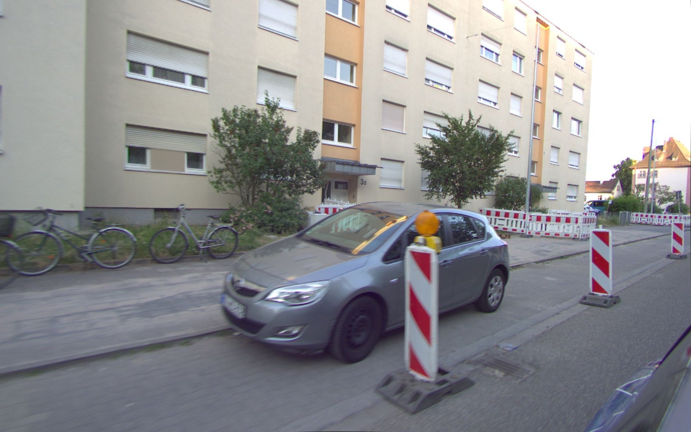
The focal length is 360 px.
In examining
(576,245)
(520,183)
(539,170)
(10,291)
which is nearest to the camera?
(10,291)

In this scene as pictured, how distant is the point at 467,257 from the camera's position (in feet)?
15.0

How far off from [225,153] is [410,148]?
32.3 feet

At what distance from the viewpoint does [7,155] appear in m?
7.62

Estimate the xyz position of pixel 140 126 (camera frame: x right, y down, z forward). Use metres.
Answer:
(-6.41, -2.64, 11.43)

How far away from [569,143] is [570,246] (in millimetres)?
21443

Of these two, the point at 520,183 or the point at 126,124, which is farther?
the point at 520,183

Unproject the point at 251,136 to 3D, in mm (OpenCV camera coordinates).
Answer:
(-2614, -2105, 10419)

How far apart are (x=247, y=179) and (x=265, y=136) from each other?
5.33 feet

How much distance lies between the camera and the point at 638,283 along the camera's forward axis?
24.4ft

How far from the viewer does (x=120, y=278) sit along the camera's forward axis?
18.9 ft

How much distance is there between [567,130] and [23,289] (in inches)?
1356

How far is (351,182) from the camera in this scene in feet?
55.9

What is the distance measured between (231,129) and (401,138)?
9.92 metres

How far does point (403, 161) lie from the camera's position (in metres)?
18.5

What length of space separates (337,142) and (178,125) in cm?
690

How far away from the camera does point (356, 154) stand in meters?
16.8

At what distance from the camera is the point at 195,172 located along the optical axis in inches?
485

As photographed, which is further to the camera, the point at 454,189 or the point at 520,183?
the point at 520,183

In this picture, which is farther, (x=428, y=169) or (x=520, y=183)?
(x=520, y=183)

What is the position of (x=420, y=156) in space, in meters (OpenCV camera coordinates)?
(4.24, -2.82, 19.04)

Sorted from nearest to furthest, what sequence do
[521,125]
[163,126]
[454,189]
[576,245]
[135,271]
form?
[135,271] < [163,126] < [576,245] < [454,189] < [521,125]

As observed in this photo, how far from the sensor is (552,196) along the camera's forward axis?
28855 millimetres
